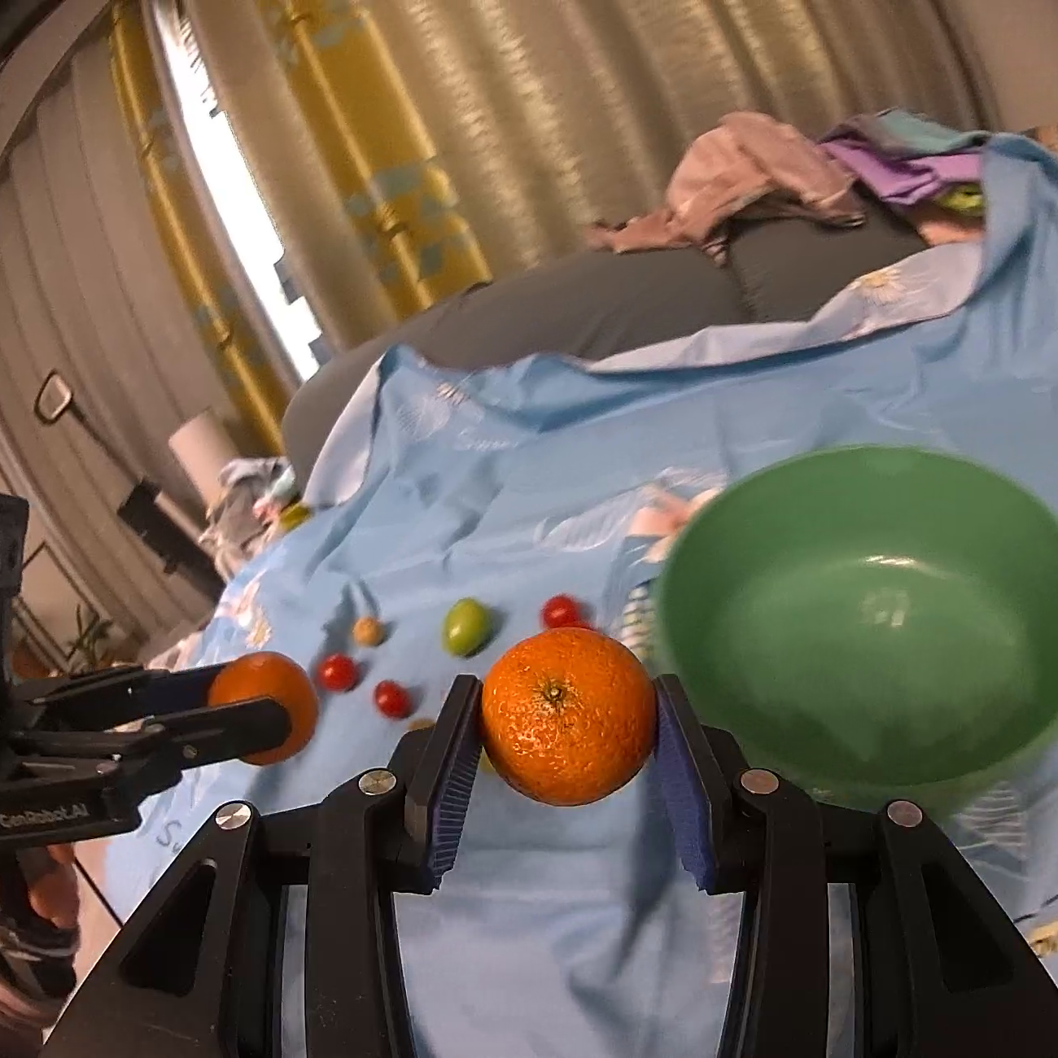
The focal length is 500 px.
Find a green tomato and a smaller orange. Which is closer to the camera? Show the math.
Green tomato: pixel (469, 626), depth ≈ 34.8 cm
Smaller orange: pixel (568, 703), depth ≈ 10.0 cm
Comparison: 10.0 < 34.8
Answer: smaller orange
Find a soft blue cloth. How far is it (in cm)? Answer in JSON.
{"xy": [568, 938], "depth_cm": 16.4}
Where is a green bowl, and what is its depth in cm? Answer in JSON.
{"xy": [885, 618], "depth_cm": 23.9}
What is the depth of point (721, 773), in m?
0.08
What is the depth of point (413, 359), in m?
0.63
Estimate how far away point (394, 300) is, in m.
1.02
